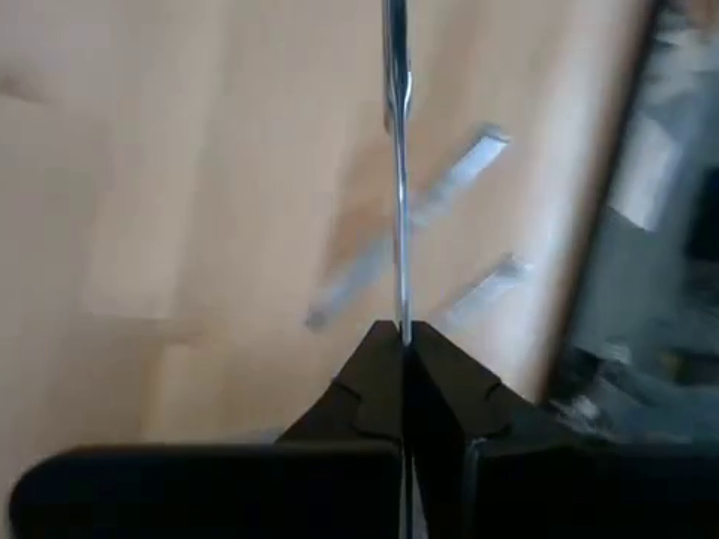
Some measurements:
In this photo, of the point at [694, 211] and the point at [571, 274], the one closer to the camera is the point at [571, 274].
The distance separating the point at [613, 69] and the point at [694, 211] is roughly 2574 mm.
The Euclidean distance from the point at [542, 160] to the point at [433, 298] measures 163 mm.
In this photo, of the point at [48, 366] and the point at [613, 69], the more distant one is the point at [613, 69].
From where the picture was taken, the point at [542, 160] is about 434 mm away.
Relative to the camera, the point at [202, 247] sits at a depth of 279 mm.
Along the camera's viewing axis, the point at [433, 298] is 393 mm out.
